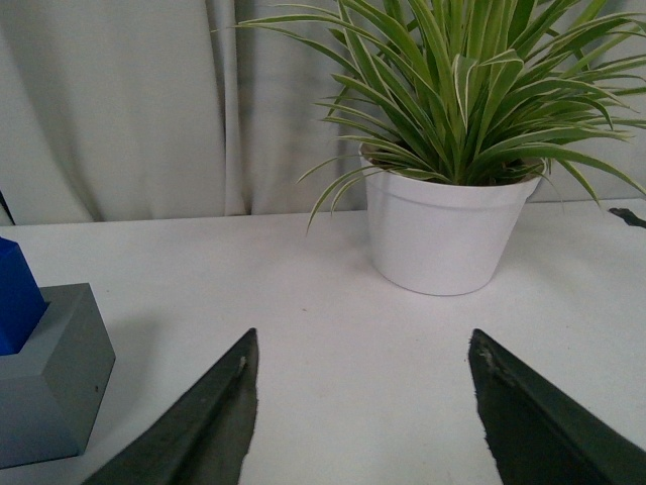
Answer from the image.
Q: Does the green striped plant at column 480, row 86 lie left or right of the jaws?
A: Right.
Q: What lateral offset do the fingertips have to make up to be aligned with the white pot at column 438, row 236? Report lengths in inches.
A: Right: 3.9 inches.
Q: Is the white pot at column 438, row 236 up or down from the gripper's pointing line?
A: Down.
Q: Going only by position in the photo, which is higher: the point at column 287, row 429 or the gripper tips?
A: The gripper tips.
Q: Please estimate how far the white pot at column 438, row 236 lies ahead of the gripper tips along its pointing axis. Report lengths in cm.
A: 25.5 centimeters.
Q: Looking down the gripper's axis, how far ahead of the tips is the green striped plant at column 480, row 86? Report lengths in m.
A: 0.269 meters.
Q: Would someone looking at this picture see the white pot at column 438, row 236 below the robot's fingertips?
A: No.
